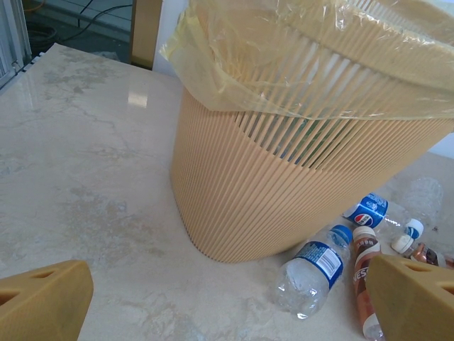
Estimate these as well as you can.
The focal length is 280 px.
Measured from the gripper's fingertips, the farther of the bin near 314,97 and the blue label near 316,252 is the blue label.
toward the blue cap near 342,231, the camera-relative depth direction for the bin near 314,97: farther
To sit at the horizontal centre of the frame, the blue cap near 342,231 should move left.
Sliding the blue cap near 342,231 over to the bin near 314,97 would move it in the image in this vertical direction: up.
